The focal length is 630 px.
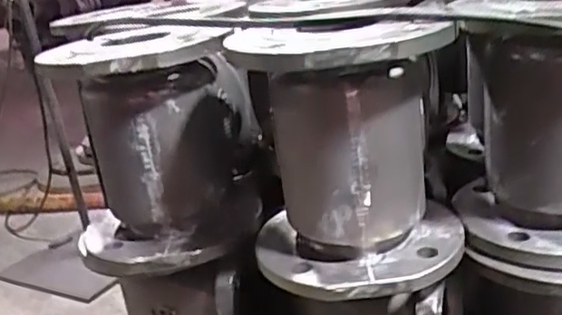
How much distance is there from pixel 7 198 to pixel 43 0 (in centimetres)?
69.7

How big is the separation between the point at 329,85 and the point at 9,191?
1627 millimetres

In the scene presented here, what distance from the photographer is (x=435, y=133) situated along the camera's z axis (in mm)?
843

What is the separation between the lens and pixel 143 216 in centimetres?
57.5

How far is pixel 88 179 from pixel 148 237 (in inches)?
42.59

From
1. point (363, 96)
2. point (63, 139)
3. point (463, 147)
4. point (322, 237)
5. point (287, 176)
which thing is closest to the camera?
point (363, 96)

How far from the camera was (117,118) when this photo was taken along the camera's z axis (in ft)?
1.722

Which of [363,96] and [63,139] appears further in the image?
[63,139]

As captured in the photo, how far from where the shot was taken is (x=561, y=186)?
492 millimetres

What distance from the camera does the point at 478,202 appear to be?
56.7cm

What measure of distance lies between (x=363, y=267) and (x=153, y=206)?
19.6 centimetres

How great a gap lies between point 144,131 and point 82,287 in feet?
2.716

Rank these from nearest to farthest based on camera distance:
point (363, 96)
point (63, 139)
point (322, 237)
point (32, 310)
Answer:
point (363, 96) < point (322, 237) < point (32, 310) < point (63, 139)

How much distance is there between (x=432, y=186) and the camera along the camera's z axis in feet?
2.232

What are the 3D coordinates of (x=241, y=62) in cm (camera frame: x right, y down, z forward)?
(-2.7, -6.5, 43.3)

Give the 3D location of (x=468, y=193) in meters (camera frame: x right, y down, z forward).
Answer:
(0.175, 0.033, 0.587)

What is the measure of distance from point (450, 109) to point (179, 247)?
1.382ft

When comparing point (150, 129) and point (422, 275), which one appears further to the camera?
point (150, 129)

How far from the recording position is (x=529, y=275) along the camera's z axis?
0.474 meters

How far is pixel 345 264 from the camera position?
1.636 feet

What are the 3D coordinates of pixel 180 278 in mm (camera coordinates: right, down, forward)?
(-97, 117, 606)

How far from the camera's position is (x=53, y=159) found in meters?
1.696

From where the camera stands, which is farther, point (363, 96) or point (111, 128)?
point (111, 128)
